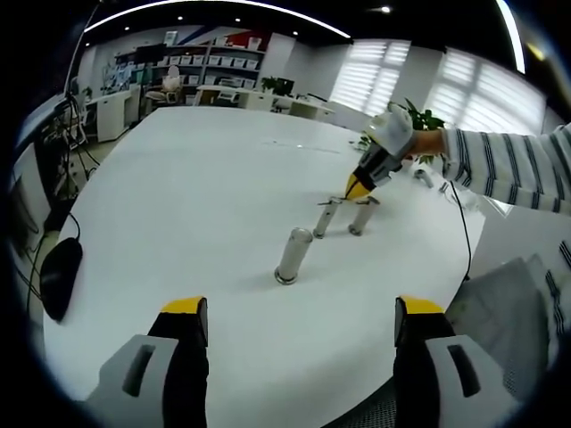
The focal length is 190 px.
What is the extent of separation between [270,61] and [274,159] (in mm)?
5114

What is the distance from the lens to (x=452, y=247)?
38.7cm

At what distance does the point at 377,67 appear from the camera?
241.5cm

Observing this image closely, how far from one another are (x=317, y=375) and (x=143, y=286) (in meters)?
0.18

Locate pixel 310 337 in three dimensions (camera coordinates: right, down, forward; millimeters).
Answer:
(12, 113, 153)

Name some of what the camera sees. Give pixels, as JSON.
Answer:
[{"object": "striped sleeve", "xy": [500, 166]}]

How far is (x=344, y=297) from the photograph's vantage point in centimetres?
19.9

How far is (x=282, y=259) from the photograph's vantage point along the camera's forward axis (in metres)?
0.18

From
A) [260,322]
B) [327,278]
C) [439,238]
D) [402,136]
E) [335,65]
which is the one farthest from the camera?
[335,65]

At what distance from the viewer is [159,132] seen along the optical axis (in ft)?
1.34

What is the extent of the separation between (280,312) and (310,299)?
37 millimetres

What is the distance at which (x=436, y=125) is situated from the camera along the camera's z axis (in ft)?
2.10

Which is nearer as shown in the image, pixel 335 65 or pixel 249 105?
pixel 249 105

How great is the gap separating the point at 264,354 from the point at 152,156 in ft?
1.38

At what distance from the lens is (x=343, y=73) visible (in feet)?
10.43

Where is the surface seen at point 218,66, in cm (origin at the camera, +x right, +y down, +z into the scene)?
(-196.3, -371.8, 318.9)

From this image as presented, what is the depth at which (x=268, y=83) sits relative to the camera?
2.65 m

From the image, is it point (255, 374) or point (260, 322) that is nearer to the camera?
point (255, 374)
